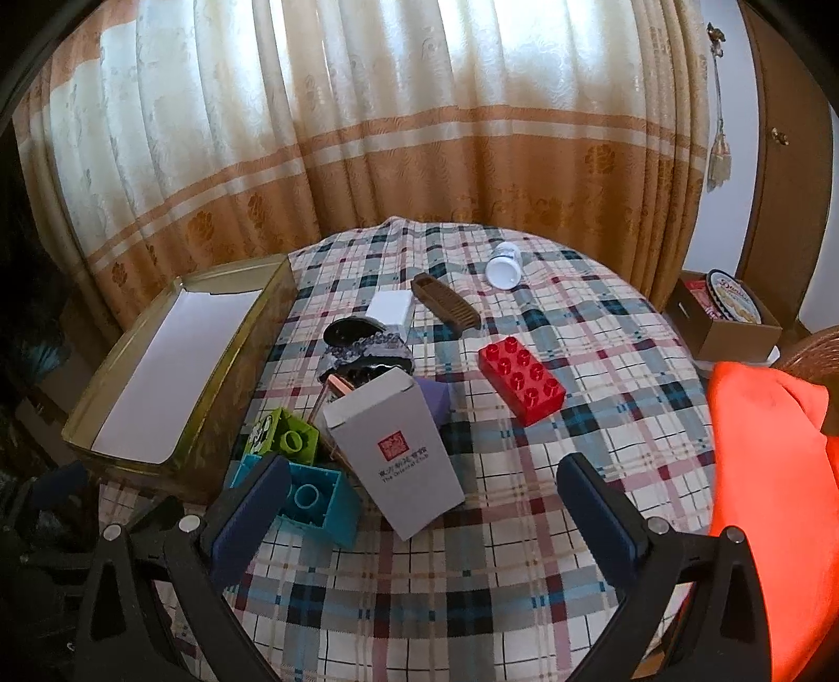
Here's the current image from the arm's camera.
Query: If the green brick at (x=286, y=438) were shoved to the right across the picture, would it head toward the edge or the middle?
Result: The middle
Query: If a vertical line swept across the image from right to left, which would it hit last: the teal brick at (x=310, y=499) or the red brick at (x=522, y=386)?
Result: The teal brick
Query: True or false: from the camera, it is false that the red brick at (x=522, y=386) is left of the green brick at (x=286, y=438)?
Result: True
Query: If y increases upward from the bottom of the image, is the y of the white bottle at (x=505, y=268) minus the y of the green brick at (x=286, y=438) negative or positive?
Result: Positive
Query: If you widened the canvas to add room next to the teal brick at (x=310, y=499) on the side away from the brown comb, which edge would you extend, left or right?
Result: Left
